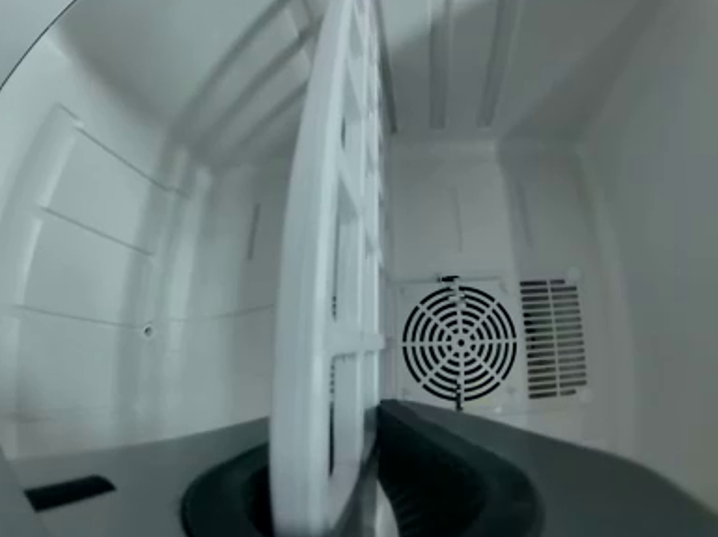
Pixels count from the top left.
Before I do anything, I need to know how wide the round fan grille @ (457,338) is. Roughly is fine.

Around 3 inches across.

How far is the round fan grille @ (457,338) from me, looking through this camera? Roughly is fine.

I'd estimate 8 inches.

